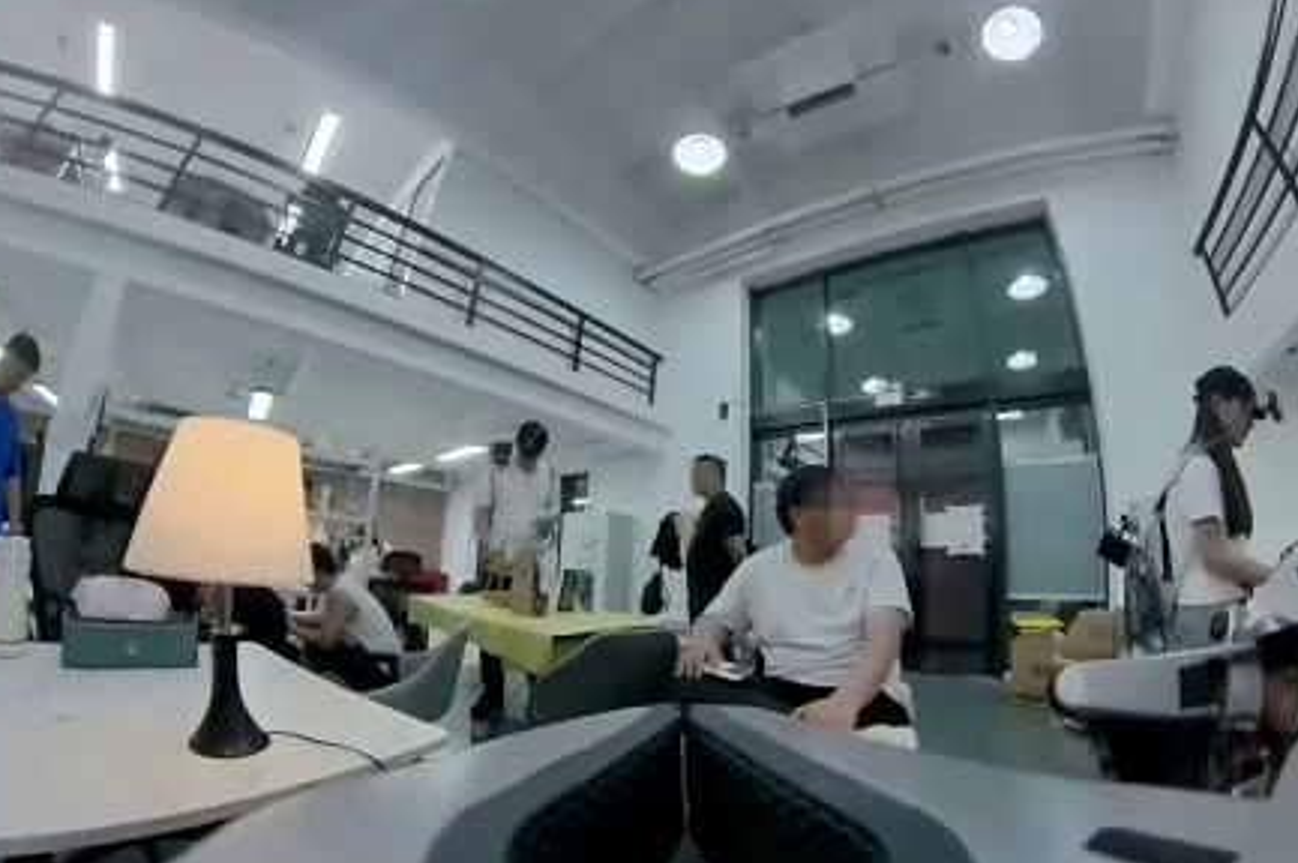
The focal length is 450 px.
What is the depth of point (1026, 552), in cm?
359.2
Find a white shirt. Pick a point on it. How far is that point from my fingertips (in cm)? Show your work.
Where the fingertips would meet: at (712, 700), depth ≈ 11.0 cm
White shirt: at (804, 615), depth ≈ 128.3 cm
Ahead = object depth - fingertip depth = 128.3 - 11.0 = 117.3 cm
Right of the fingertips ≈ 35.3 cm
Down from the fingertips ≈ 31.3 cm
Straight-line distance = √(ahead² + right² + down²) = √(117.3² + 35.3² + 31.3²) = 126.4 cm
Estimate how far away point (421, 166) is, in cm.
424.0
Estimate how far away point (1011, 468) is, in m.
3.749
